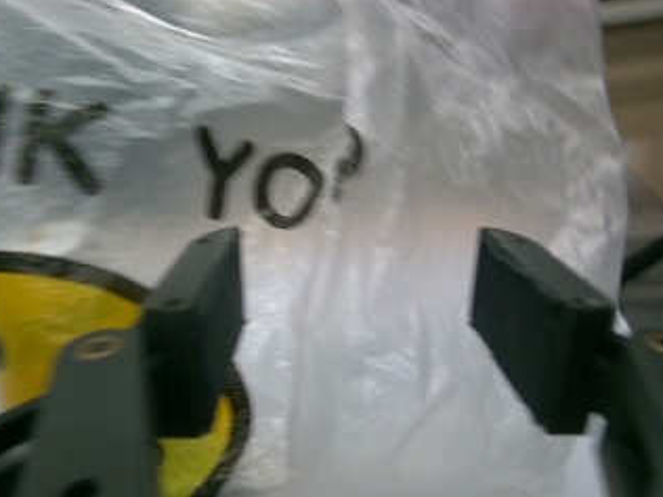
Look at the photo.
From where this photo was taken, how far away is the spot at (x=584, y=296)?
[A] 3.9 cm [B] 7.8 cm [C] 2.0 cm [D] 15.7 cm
B
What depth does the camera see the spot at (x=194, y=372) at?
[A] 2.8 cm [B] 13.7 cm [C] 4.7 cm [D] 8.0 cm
D
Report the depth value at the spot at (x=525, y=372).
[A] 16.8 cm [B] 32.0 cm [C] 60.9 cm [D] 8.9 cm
D
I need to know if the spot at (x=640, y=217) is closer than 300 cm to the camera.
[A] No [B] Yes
B
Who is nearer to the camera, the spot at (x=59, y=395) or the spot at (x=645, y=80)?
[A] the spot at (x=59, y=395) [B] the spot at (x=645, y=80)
A
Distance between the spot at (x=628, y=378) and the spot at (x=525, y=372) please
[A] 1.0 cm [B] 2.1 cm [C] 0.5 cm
B
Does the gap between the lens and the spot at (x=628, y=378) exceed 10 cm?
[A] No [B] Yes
A
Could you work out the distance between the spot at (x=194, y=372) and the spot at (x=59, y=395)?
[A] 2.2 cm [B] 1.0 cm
A
